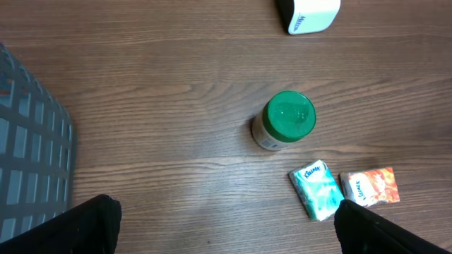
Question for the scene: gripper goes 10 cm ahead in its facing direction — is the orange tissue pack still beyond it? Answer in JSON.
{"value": true}
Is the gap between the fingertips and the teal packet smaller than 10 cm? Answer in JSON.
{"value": false}
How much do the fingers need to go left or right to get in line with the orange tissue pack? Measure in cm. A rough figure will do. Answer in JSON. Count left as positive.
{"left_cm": -21}
